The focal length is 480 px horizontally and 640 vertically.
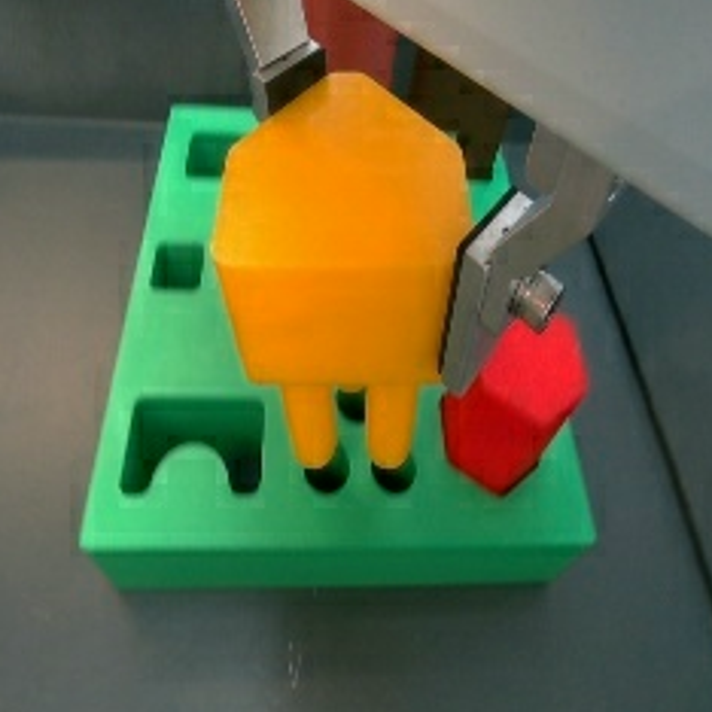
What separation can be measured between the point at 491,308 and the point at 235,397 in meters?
0.158

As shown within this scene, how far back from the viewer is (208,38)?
0.362m

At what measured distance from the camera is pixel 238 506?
8.25 inches

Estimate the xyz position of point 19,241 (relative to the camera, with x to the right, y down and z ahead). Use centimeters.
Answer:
(-23.2, -5.9, 32.4)

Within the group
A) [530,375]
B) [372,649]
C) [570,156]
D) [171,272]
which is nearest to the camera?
[570,156]

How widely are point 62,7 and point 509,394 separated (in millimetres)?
373

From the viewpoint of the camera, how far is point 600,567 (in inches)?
10.45

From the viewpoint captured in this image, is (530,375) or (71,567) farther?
(71,567)

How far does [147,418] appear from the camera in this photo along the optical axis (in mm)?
236

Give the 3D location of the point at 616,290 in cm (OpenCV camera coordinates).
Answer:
(19.2, -3.6, 34.9)

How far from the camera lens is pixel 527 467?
0.727 ft

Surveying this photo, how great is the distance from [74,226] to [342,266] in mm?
307

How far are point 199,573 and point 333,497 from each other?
7.0cm

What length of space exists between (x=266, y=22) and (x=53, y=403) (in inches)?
9.18

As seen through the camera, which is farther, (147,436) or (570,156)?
(147,436)

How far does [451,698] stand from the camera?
230 mm

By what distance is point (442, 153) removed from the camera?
0.122 meters

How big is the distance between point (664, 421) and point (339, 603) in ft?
0.734

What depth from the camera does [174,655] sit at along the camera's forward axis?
22.6 centimetres

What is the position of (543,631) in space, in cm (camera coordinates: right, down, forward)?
(9.8, 10.9, 24.7)

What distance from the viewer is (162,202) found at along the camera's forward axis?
0.286 meters

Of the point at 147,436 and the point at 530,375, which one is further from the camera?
the point at 147,436

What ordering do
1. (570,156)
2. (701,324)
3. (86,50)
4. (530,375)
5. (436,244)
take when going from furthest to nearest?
(86,50) > (701,324) > (530,375) > (436,244) > (570,156)
